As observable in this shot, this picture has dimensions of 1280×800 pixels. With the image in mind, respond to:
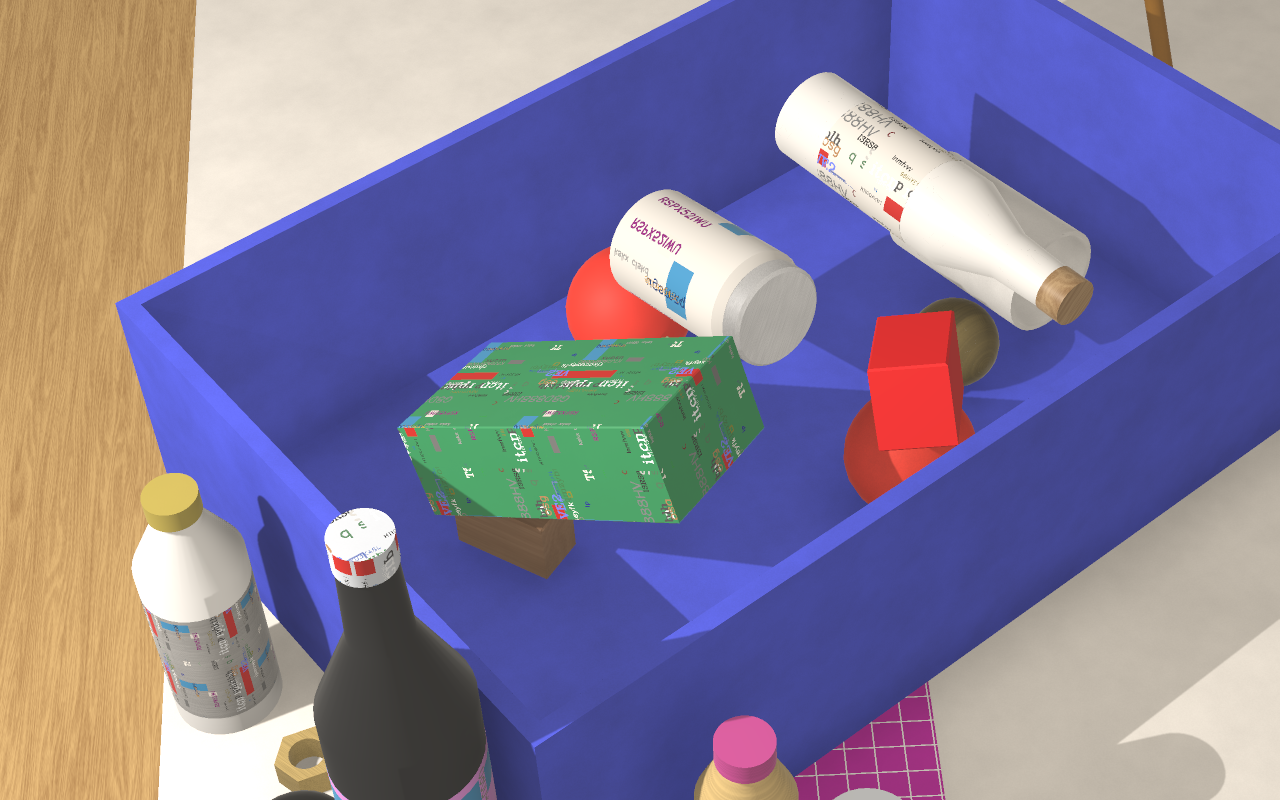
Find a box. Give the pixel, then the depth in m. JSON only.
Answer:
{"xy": [584, 429], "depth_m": 1.144}

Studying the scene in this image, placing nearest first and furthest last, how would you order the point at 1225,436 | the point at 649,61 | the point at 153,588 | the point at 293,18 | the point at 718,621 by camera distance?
the point at 718,621 < the point at 153,588 < the point at 1225,436 < the point at 649,61 < the point at 293,18

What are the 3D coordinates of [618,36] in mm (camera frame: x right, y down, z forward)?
(-17, -281, 1662)

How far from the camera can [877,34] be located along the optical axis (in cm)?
150.7

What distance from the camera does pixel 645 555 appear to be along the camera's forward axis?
1.28 m

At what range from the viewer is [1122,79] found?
4.409ft

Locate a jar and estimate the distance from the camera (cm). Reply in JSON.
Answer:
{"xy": [712, 276], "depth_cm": 123.8}

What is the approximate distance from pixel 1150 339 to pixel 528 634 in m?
0.39

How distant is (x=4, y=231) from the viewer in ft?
8.90

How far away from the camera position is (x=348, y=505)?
1322 millimetres

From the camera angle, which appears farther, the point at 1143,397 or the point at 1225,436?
the point at 1225,436

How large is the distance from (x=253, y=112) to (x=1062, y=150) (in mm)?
604

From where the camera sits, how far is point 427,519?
1.31 metres

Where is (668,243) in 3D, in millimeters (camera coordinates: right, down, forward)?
(17, -92, 1267)

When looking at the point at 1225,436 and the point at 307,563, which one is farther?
the point at 1225,436

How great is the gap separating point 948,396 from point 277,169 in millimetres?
606

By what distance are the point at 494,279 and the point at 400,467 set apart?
0.14m

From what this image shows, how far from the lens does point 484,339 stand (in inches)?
55.82

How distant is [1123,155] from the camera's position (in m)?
1.38
